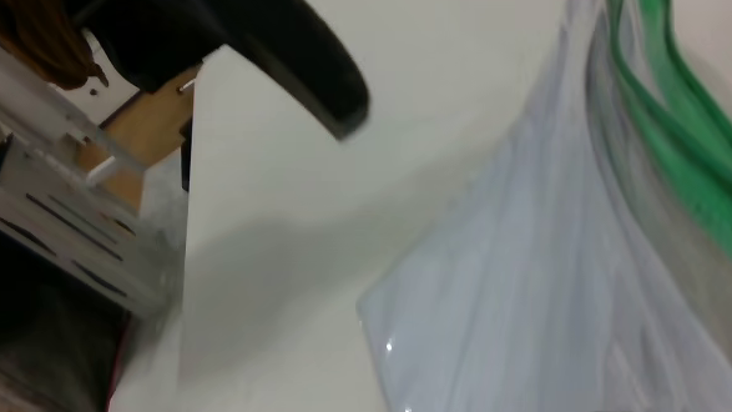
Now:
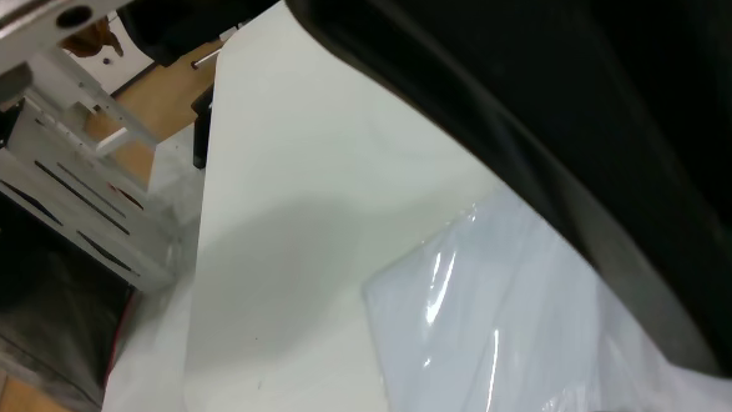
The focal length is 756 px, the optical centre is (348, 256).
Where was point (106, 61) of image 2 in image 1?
[93, 92]
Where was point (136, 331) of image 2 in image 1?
[134, 355]
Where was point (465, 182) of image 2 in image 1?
[432, 188]
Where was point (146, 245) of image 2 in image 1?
[139, 270]
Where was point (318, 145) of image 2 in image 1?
[295, 161]
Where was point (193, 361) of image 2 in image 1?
[186, 375]
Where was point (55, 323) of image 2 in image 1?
[54, 353]
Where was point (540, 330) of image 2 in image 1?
[501, 319]
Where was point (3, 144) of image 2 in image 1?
out of view
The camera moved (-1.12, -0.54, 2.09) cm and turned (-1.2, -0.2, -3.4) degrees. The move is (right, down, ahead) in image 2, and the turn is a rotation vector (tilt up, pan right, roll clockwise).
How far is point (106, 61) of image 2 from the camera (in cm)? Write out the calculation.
Match in image 1: (93, 92)
Lens distortion: small
Corrected for the turn = (93, 92) rotated by (1.2, 0.2, 3.4) degrees = (105, 61)
Disparity in x = 105 - 106 = -1 px, too small to triangulate
Depth by eye ≈ 327.6 cm
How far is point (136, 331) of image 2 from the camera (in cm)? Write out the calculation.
Match in image 1: (134, 355)
Lens distortion: small
Corrected for the turn = (134, 355) rotated by (1.2, 0.2, 3.4) degrees = (132, 326)
Disparity in y = 326 - 331 = -5 px, too small to triangulate
Depth by eye ≈ 109.7 cm
